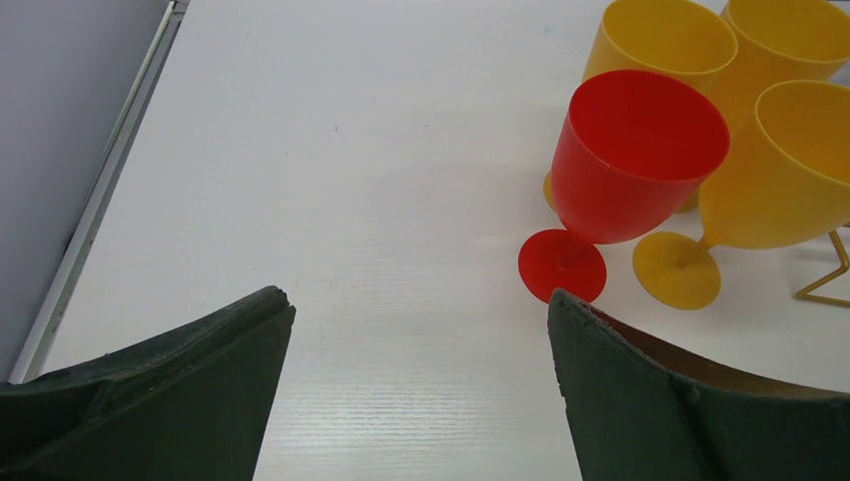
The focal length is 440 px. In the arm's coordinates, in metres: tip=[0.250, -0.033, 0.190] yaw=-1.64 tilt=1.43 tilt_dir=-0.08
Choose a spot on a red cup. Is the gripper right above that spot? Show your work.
Red cup: pixel (642, 149)
Going straight down, the gripper lands at: (415, 402)
Offset right in the image ≈ 0.138 m
Offset up in the image ≈ 0.129 m
Image right, in the arm's axes = (cos(yaw), sin(yaw)) = (cos(-1.64), sin(-1.64)) = (-0.069, -0.998)
Image up, in the arm's axes = (-sin(yaw), cos(yaw)) = (0.998, -0.069)
Move = offset right * image right + offset up * image up = 0.138 * (-0.069, -0.998) + 0.129 * (0.998, -0.069) = (0.119, -0.147) m
Target = tip + move = (0.250, -0.033) + (0.119, -0.147) = (0.369, -0.180) m
Distance to move = sqrt(0.119^2 + (-0.147)^2) = 0.189 m
Lined up (within 0.02 m)? 0.189 >= 0.02, so no
